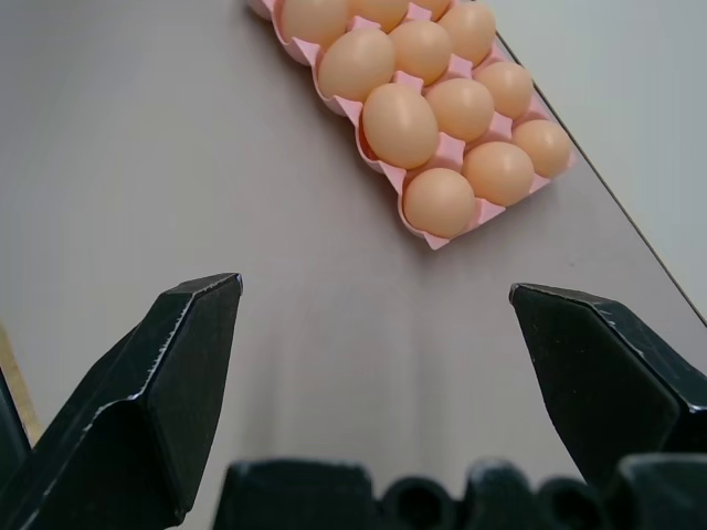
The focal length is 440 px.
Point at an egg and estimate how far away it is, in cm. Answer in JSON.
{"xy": [497, 168], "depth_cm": 25.0}
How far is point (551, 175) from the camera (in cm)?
27.6
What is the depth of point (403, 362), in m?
0.231
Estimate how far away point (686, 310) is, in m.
0.304
